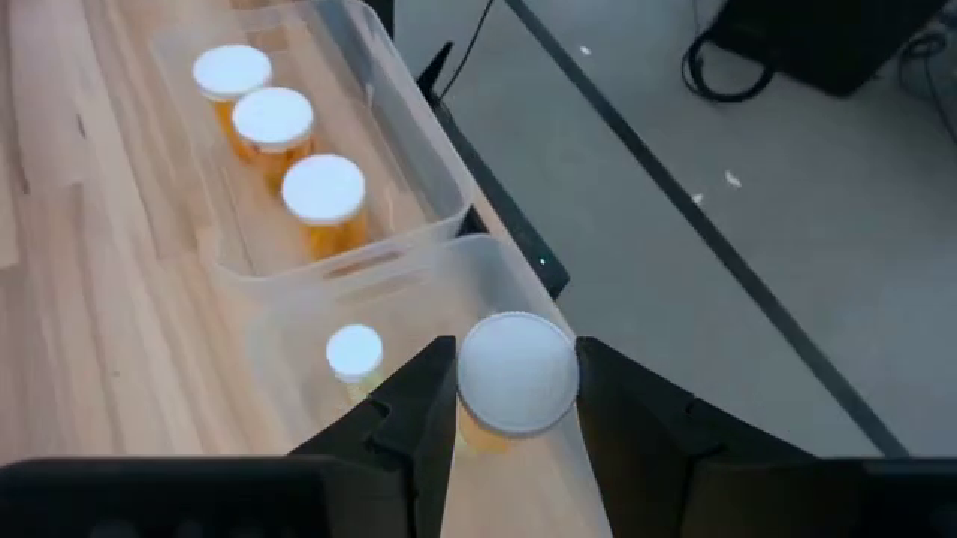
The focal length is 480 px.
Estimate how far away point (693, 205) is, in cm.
141.2
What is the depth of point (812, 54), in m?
1.636
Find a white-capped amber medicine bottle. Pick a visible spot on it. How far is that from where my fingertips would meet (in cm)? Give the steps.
Where the fingertips would meet: at (523, 352), depth: about 10.9 cm
White-capped amber medicine bottle: at (323, 181), depth: about 28.2 cm
Ahead = object depth - fingertip depth = 28.2 - 10.9 = 17.3 cm
Right of the fingertips: about -10.0 cm
Down from the fingertips: about -7.1 cm
Straight-line distance = sqrt(ahead^2 + right^2 + down^2) = sqrt(17.3^2 + (-10.0)^2 + (-7.1)^2) = 21.2 cm
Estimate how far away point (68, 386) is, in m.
0.272
